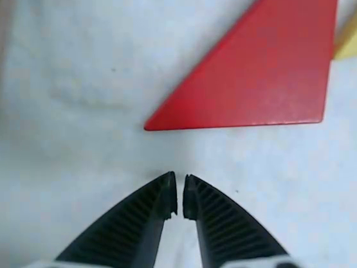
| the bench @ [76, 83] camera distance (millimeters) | 114 |
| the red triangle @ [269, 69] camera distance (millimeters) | 106 |
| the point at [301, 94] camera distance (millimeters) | 109 |
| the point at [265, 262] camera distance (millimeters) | 73 |
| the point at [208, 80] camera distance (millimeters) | 109 |
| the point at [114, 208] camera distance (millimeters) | 103 |
